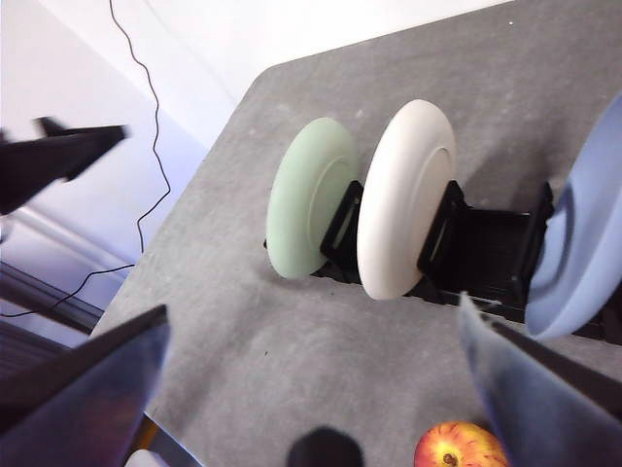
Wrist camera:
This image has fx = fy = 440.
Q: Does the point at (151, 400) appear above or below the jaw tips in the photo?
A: Below.
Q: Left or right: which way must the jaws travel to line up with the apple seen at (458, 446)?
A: Right.
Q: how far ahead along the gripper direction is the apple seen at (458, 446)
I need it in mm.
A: About 146 mm.
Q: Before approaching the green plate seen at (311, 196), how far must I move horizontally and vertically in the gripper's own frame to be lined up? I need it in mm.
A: 7 mm left; 62 mm down.
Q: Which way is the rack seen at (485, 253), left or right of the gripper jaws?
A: Right.
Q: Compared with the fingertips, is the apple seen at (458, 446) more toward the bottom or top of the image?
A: Bottom.
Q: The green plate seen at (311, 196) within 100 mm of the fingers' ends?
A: No.
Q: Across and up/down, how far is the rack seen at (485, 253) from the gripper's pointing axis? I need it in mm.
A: 183 mm right; 123 mm down.
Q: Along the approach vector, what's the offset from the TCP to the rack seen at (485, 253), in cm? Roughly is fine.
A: About 32 cm.
